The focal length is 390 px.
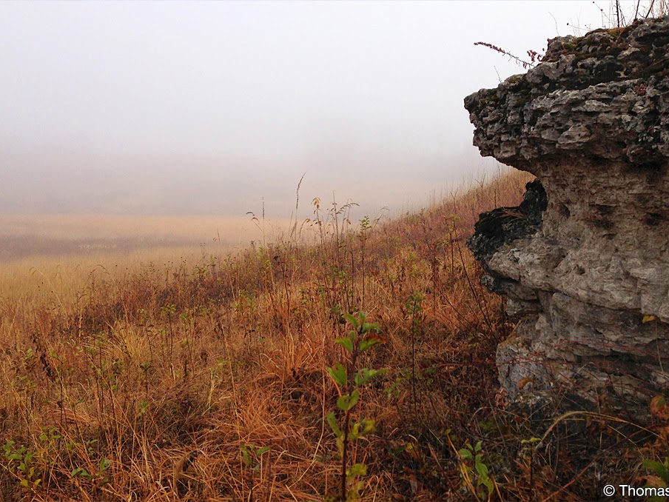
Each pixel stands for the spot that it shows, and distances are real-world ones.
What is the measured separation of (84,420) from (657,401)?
3199 mm

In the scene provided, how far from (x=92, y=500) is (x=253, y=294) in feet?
11.7

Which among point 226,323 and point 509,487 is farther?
point 226,323

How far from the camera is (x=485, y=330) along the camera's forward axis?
9.77 feet

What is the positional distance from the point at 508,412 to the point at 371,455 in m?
0.79

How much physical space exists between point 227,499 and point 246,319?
8.20ft

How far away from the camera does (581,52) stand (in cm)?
201

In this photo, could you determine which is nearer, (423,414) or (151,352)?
(423,414)

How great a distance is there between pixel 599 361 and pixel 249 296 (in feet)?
16.6

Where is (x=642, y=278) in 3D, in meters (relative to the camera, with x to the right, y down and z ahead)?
(1.47, 0.13, 1.87)

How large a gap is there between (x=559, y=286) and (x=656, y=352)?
1.67 ft

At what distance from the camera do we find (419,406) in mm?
2358

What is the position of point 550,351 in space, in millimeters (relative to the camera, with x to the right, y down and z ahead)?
(1229, 572, 2226)

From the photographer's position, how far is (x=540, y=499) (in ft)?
5.27

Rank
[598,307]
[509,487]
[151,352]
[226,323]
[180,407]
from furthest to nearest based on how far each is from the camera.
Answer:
[226,323] → [151,352] → [180,407] → [598,307] → [509,487]

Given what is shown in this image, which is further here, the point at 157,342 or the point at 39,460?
the point at 157,342

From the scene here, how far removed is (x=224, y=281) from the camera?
776 centimetres

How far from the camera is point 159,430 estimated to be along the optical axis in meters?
2.49

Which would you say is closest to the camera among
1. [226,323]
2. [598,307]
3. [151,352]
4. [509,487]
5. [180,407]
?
[509,487]

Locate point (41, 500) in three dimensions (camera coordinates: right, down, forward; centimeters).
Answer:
(-154, 131, 201)

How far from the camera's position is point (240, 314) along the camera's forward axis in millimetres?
4444

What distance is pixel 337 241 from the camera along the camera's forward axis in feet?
13.9

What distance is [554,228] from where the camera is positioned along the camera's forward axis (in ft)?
7.80
